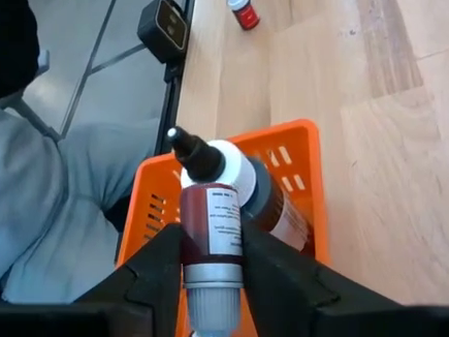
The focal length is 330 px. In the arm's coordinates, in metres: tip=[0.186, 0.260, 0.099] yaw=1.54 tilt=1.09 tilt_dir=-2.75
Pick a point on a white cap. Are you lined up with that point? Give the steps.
White cap: pixel (213, 300)
Going straight down, the gripper lands at: (207, 236)
Error right in the picture: about 0.005 m
Error up in the picture: about -0.023 m
Picture right, in the arm's axes = (cos(yaw), sin(yaw)) = (cos(1.54), sin(1.54)) = (0.031, 1.000)
Picture up, in the arm's axes = (-sin(yaw), cos(yaw)) = (-1.000, 0.031)
Move = error right * picture right + error up * picture up = 0.005 * (0.031, 1.000) + (-0.023) * (-1.000, 0.031) = (0.023, 0.004) m
Goal = tip + move = (0.186, 0.260) + (0.023, 0.004) = (0.209, 0.264) m
Distance to move = sqrt(0.023^2 + 0.004^2) = 0.023 m
Lined up (within 0.02 m)? 0.023 >= 0.02, so no
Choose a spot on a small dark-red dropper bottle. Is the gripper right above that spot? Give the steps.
Small dark-red dropper bottle: pixel (212, 223)
Going straight down, the gripper lands at: (207, 236)
Error right in the picture: about 0.009 m
Error up in the picture: about -0.004 m
Picture right, in the arm's axes = (cos(yaw), sin(yaw)) = (cos(1.54), sin(1.54)) = (0.031, 1.000)
Picture up, in the arm's axes = (-sin(yaw), cos(yaw)) = (-1.000, 0.031)
Move = error right * picture right + error up * picture up = 0.009 * (0.031, 1.000) + (-0.004) * (-1.000, 0.031) = (0.004, 0.009) m
Goal = tip + move = (0.186, 0.260) + (0.004, 0.009) = (0.190, 0.269) m
Distance to move = sqrt(0.004^2 + 0.009^2) = 0.010 m
Lined up (within 0.02 m)? 0.010 < 0.02, so yes
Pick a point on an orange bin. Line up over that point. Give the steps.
Orange bin: pixel (297, 146)
Going straight down, the gripper lands at: (207, 236)
Error right in the picture: about 0.020 m
Error up in the picture: about 0.065 m
Picture right, in the arm's axes = (cos(yaw), sin(yaw)) = (cos(1.54), sin(1.54)) = (0.031, 1.000)
Picture up, in the arm's axes = (-sin(yaw), cos(yaw)) = (-1.000, 0.031)
Move = error right * picture right + error up * picture up = 0.020 * (0.031, 1.000) + 0.065 * (-1.000, 0.031) = (-0.064, 0.022) m
Goal = tip + move = (0.186, 0.260) + (-0.064, 0.022) = (0.122, 0.282) m
Distance to move = sqrt((-0.064)^2 + 0.022^2) = 0.068 m
Lined up to begin with (within 0.02 m)? 0.068 >= 0.02, so no
